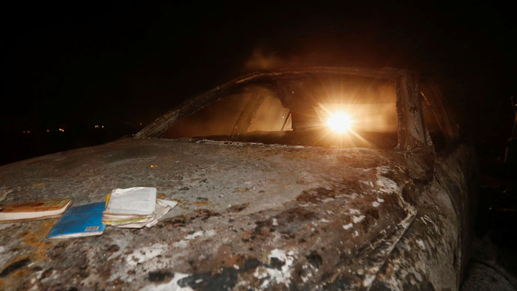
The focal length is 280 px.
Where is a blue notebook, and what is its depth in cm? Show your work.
Location: (80, 222)
Opposite edges: (47, 237), (105, 206)
Apparent span = sqrt((105 - 47)**2 + (237 - 206)**2) = 66 px
Real span ~ 15.0 cm
Depth = focal length * real span / apparent span = 280 * 15.0 / 66 = 63.6 cm
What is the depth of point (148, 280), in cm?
47.9
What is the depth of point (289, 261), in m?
0.525
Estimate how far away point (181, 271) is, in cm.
49.6
